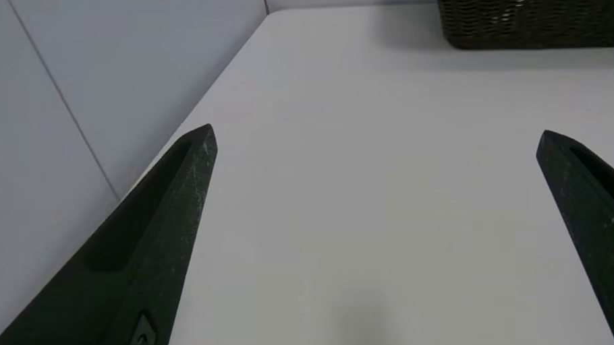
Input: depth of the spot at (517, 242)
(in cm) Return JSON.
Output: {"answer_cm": 25.2}
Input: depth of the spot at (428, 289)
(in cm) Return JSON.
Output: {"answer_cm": 23.9}
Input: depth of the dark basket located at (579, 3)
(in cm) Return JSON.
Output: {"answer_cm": 38.5}
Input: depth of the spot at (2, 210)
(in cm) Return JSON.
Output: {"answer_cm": 25.9}
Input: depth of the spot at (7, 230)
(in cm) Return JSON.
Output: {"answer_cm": 26.3}
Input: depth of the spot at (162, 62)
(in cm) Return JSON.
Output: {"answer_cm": 40.1}
